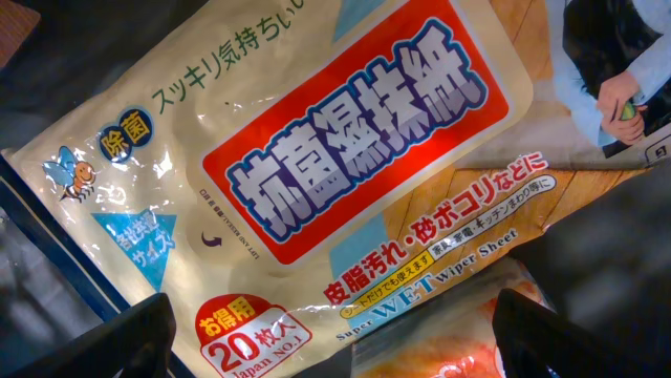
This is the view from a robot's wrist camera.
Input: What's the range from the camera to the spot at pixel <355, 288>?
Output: 11.1 centimetres
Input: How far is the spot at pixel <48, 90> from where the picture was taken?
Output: 13.3 centimetres
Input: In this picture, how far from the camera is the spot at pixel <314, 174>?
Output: 10.2 centimetres
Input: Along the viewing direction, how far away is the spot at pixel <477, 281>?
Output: 11.9 centimetres
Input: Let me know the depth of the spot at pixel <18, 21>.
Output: 11.0 centimetres
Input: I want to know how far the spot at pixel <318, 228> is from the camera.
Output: 10.6 centimetres
